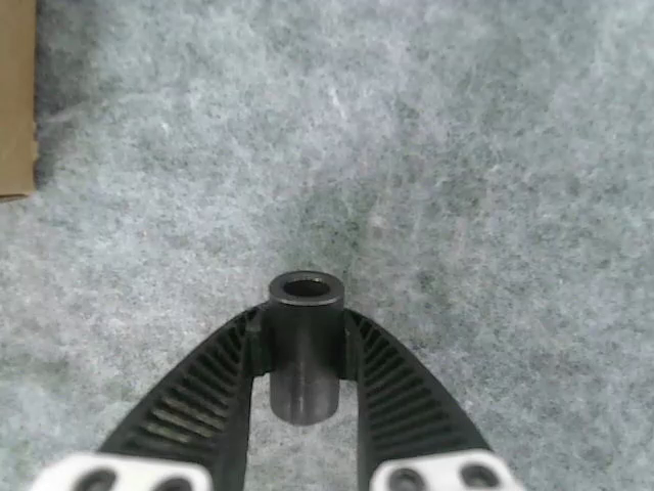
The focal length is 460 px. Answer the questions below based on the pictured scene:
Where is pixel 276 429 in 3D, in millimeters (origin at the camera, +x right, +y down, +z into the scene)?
(-15, 60, 148)

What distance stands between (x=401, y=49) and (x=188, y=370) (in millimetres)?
101

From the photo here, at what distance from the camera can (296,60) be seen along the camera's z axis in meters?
0.13

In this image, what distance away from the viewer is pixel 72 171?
0.448 ft

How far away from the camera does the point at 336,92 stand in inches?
5.23

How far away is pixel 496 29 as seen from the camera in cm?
13.0

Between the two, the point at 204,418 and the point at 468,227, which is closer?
the point at 204,418

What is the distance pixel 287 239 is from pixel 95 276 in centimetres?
6.0

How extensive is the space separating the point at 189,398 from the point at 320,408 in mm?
40

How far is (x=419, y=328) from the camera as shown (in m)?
0.14

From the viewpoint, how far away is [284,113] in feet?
0.44

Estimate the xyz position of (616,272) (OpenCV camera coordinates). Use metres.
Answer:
(0.090, 0.009, 0.142)

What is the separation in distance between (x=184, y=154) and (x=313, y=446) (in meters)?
0.10

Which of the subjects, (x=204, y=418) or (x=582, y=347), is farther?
(x=582, y=347)

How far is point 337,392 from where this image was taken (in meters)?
0.12

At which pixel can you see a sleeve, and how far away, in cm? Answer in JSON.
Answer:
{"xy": [305, 353], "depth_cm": 11.5}

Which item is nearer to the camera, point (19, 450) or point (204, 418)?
point (204, 418)

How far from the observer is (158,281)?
14.1 cm
